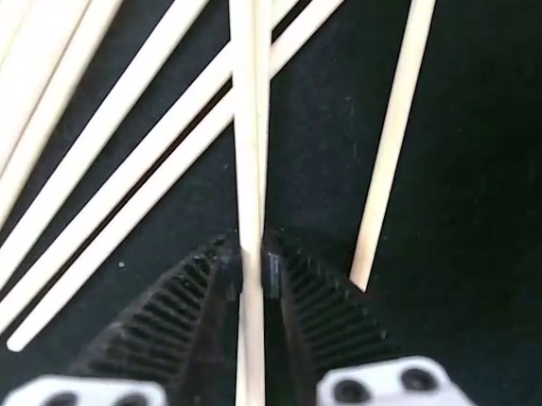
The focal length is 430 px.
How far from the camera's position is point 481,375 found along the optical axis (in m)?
0.15

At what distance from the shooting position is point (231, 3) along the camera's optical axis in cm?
10.6

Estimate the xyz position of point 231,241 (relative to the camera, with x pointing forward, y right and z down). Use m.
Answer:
(0.124, -0.011, 0.011)

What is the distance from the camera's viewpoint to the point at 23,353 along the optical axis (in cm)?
13.7

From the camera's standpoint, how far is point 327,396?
0.246 feet

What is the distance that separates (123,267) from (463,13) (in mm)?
119

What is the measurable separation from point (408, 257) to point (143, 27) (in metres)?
0.10

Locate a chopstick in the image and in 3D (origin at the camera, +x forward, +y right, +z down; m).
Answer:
[251, 109], at (0.114, -0.005, -0.025)

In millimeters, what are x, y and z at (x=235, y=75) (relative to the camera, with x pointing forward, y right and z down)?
(112, -9, -34)

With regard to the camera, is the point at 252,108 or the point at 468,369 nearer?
the point at 252,108

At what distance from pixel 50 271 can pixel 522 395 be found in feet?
0.55

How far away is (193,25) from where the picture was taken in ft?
0.36

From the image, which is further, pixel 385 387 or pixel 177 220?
pixel 177 220

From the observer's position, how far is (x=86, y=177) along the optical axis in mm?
120

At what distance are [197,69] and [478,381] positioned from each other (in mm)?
143

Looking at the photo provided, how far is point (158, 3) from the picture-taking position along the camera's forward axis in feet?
0.35

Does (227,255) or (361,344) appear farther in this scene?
(227,255)

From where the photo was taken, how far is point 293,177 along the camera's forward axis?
124 mm
